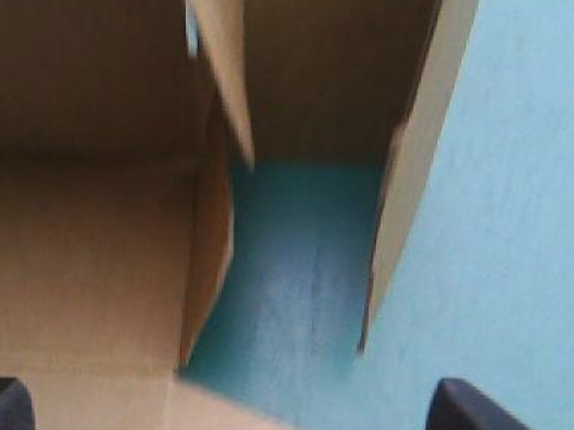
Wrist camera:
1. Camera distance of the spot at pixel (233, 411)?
approximately 29.3 centimeters
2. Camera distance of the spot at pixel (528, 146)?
approximately 35.9 centimeters
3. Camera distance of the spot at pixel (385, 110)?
approximately 31.0 centimeters
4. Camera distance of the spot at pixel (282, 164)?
approximately 34.8 centimeters
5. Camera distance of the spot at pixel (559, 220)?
approximately 34.2 centimeters
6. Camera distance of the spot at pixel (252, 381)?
approximately 30.0 centimeters
